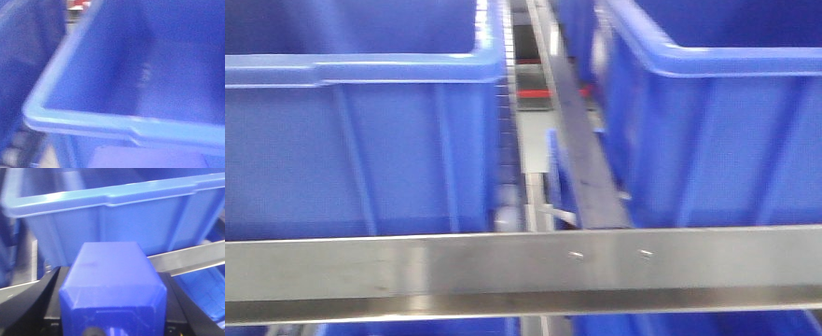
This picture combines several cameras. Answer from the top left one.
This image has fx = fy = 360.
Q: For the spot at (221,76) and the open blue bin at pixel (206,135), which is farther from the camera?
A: The spot at (221,76) sits farther back.
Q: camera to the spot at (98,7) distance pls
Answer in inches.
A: 23.1 inches or so.
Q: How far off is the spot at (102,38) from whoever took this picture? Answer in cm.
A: 58.0 centimetres, roughly.
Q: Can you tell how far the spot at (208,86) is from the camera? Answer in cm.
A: Estimated at 64.0 centimetres.
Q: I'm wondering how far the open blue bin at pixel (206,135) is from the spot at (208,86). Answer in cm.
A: Somewhere around 31.9 centimetres.
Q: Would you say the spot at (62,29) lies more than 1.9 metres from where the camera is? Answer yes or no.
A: No
